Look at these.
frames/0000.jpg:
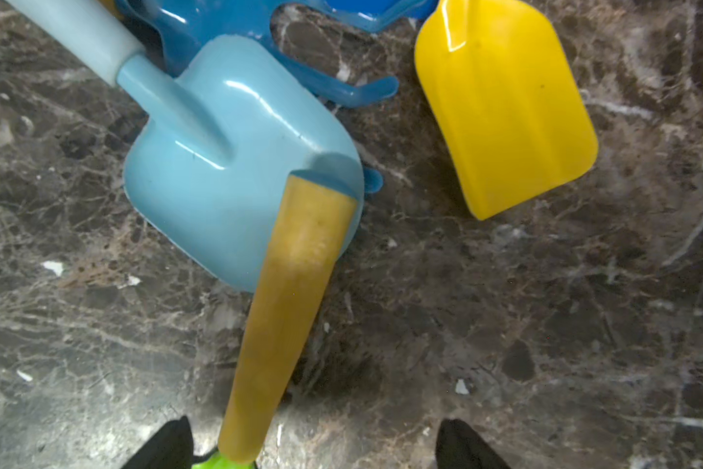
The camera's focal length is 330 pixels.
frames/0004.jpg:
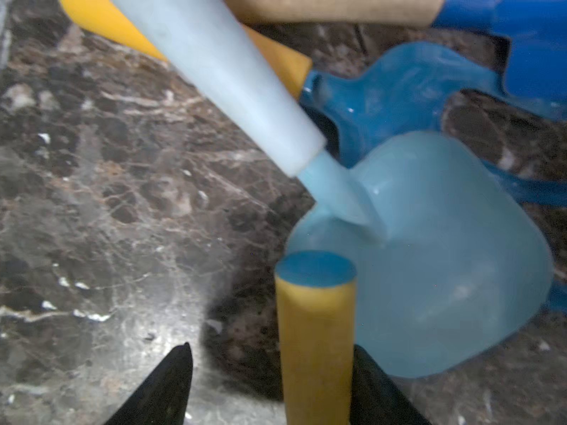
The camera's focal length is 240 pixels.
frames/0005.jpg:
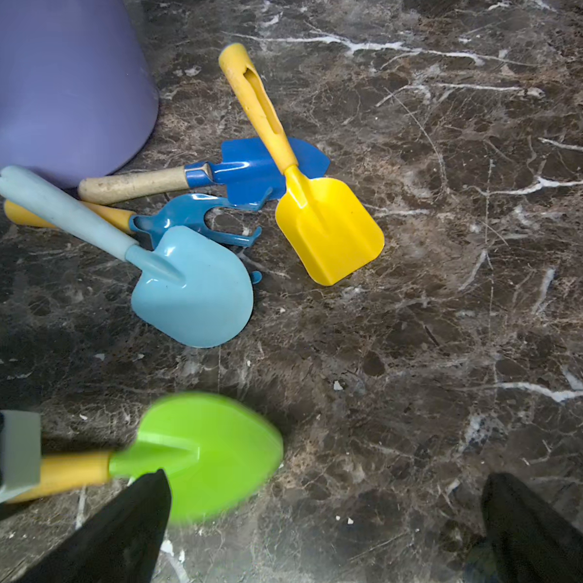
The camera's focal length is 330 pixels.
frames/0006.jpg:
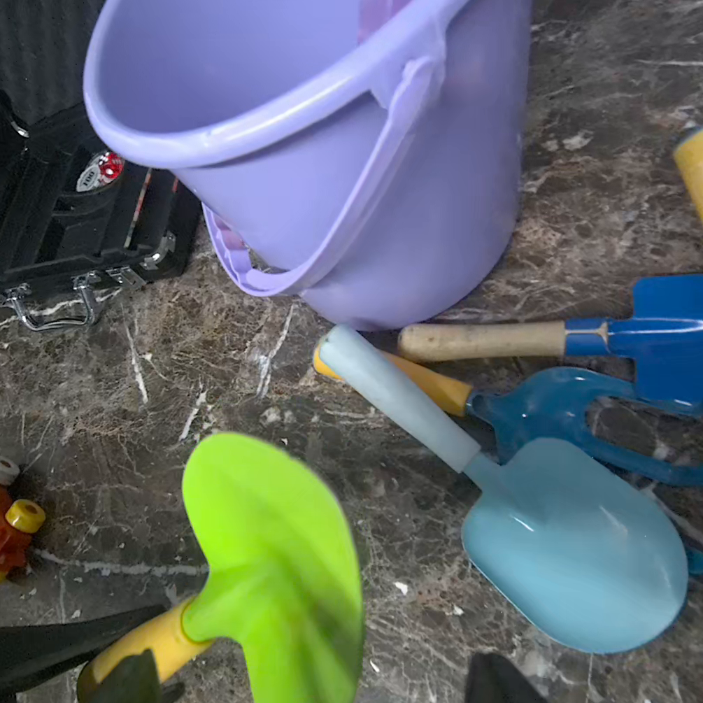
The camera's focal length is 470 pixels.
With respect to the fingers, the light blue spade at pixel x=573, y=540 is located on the right.
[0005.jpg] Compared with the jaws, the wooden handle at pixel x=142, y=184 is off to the left.
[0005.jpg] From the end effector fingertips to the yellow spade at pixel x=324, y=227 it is 20 centimetres.
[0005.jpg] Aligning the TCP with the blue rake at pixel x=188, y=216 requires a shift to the left.
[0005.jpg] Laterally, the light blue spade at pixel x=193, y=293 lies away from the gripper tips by 10 centimetres left.
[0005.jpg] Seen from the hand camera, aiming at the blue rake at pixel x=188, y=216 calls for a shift up.
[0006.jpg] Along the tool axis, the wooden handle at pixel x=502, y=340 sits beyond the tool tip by 18 centimetres.
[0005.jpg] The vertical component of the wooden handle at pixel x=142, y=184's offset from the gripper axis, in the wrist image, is 5 centimetres up.
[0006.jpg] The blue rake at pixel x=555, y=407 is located 20 centimetres from the end effector's fingertips.
